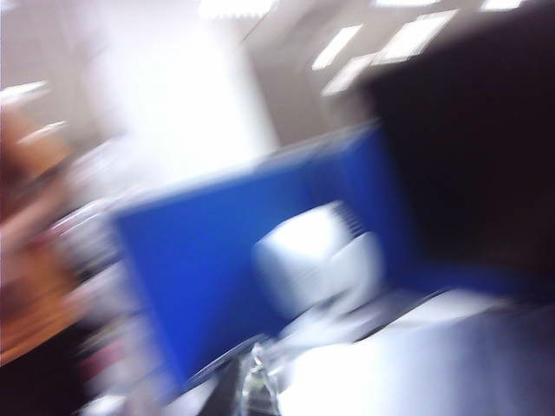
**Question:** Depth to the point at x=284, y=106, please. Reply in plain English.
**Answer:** The camera sees the point at x=284, y=106 at a depth of 9.6 feet.

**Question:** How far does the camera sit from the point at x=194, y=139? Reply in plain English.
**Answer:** The photo places the point at x=194, y=139 at a depth of 8.9 feet.

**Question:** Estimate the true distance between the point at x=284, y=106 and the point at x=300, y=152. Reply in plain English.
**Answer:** In the real scene, the point at x=284, y=106 and the point at x=300, y=152 are separated by 6.5 feet, point to point.

